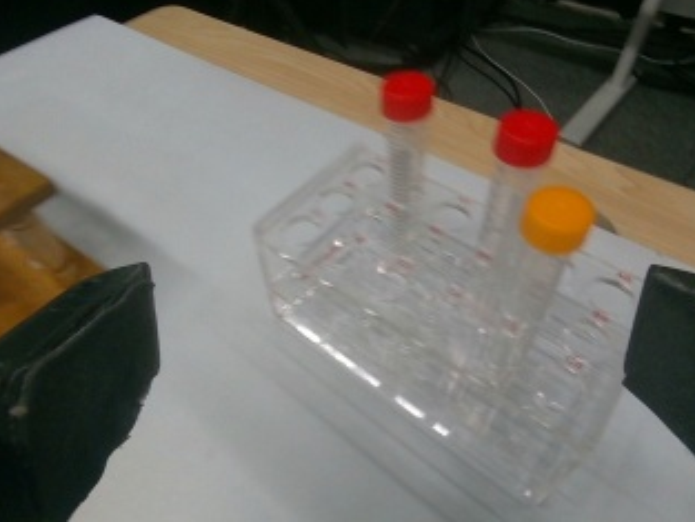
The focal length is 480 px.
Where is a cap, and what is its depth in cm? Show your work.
Location: (558, 207)
Opposite edges: (546, 252), (568, 187)
Span in the image = sqrt((568 - 546)**2 + (252 - 187)**2) = 69 px
Actual span ~ 2.2 cm
Depth = focal length * actual span / span in the image = 480 * 2.2 / 69 = 15.3 cm
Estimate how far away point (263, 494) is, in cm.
21.0
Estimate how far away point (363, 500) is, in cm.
20.7
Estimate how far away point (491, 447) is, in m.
0.219
